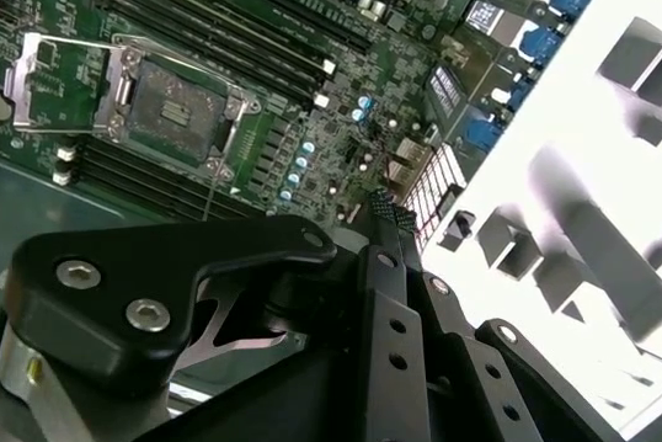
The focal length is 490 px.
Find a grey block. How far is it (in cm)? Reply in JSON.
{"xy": [660, 323], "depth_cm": 26.3}
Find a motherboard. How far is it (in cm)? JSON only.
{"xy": [172, 91], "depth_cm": 32.6}
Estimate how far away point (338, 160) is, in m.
0.35
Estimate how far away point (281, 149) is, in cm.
34.6
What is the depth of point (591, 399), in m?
0.50
